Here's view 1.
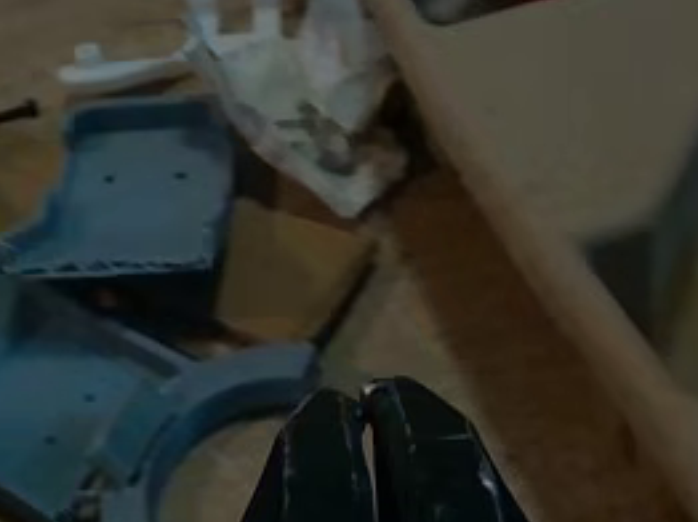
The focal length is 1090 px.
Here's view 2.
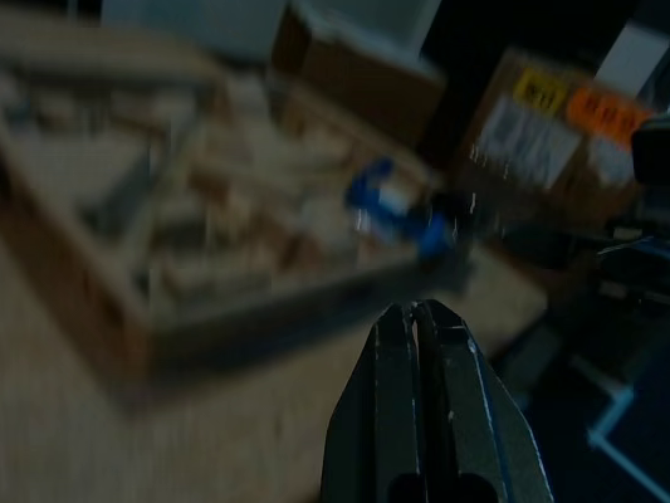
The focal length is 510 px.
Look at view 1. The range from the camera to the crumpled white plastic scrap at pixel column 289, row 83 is 296mm.
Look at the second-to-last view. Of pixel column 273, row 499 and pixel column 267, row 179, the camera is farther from pixel column 267, row 179.
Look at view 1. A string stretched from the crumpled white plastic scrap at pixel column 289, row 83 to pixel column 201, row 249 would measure 72mm.
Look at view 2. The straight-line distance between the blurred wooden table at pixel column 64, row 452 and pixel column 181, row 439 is 44mm.
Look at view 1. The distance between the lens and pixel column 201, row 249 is 243mm.
